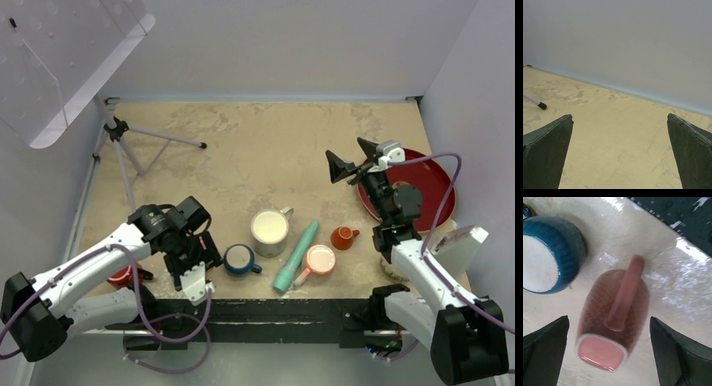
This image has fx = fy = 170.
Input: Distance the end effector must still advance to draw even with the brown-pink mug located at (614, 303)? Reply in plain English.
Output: Along where the gripper points, the separation between its tips and the brown-pink mug located at (614, 303) is 1.4 cm.
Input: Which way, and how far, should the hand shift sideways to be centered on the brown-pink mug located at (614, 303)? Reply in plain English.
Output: For the fingers to line up with the brown-pink mug located at (614, 303), the hand should shift 0.5 cm to the right.
